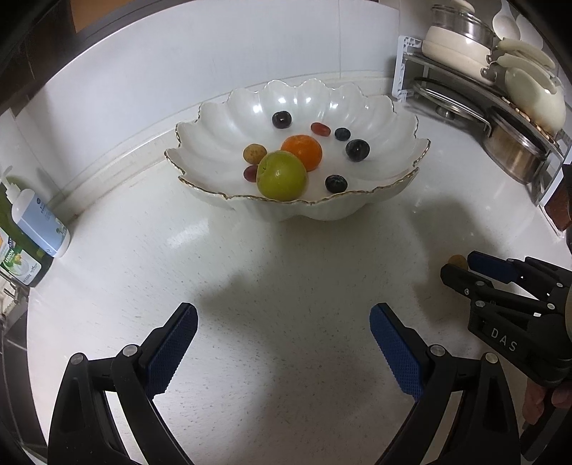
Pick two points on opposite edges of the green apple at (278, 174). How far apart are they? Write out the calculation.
True size: about 4.6 cm
Endpoints: (257, 170), (306, 181)
Apparent size = sqrt((306 - 257)^2 + (181 - 170)^2) = 50 px
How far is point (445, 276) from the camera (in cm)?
14.7
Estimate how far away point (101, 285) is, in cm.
19.1
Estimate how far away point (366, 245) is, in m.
0.189
